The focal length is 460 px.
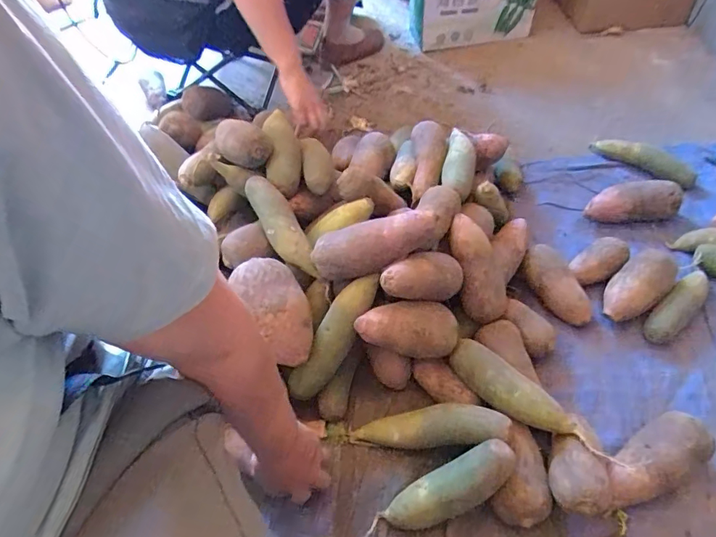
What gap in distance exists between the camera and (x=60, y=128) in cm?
16.2

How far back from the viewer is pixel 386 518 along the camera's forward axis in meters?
0.596

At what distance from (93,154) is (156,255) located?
5.8cm

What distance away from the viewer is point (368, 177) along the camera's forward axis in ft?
2.356

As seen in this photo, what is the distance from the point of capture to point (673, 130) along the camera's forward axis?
1.007 metres

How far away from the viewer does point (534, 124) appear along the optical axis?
1124 millimetres

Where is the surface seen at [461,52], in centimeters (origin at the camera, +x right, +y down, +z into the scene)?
(29.3, -61.0, 127.6)

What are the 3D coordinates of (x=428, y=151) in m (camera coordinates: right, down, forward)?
(0.126, -0.206, 0.800)

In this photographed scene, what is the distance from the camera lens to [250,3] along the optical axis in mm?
776

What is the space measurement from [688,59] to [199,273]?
58.01 inches

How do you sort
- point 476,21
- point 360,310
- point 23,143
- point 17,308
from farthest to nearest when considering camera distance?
point 476,21
point 360,310
point 17,308
point 23,143

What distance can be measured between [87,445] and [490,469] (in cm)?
43.4

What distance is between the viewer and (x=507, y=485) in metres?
0.556

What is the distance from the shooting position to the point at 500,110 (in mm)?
1163

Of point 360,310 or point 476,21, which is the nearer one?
point 360,310

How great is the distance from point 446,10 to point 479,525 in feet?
3.902

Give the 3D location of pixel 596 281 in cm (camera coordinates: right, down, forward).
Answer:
(42.0, 2.4, 77.6)

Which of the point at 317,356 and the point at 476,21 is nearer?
the point at 317,356

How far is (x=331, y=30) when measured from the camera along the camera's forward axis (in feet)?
4.366

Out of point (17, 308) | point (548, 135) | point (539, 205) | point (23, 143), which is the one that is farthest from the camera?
point (548, 135)

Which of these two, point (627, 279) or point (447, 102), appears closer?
point (627, 279)

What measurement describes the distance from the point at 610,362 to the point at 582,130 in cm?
61.6

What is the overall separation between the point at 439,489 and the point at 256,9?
789mm
